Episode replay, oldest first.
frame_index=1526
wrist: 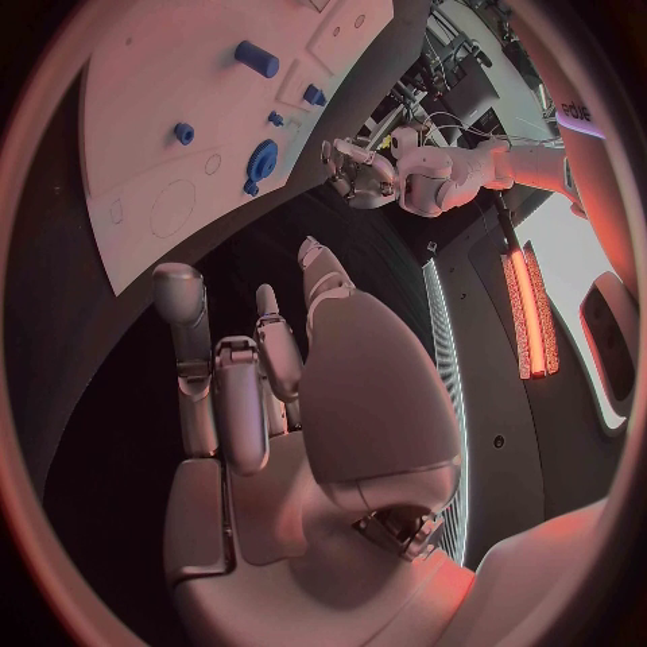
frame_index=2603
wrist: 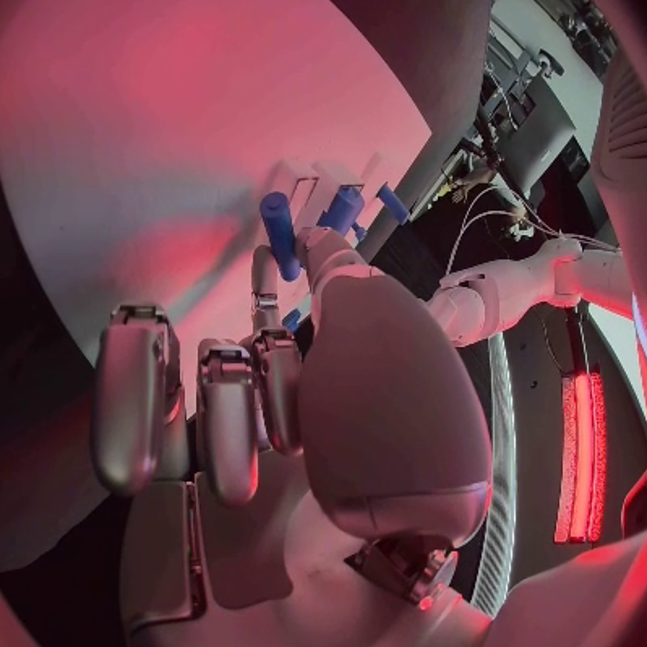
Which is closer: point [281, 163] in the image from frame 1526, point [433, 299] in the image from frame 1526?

point [281, 163] in the image from frame 1526

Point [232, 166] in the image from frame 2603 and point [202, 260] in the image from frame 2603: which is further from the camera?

point [202, 260] in the image from frame 2603

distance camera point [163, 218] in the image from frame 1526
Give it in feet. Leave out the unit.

0.5

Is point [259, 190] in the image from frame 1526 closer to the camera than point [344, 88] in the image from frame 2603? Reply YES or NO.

NO

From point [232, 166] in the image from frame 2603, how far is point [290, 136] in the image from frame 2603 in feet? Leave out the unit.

0.1

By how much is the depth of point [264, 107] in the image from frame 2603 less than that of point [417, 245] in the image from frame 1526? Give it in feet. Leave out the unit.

8.8

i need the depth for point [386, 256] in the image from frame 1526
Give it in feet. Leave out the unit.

6.3

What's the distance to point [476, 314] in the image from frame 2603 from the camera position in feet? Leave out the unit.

1.1

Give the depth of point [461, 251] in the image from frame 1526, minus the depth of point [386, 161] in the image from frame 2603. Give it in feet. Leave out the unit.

6.5

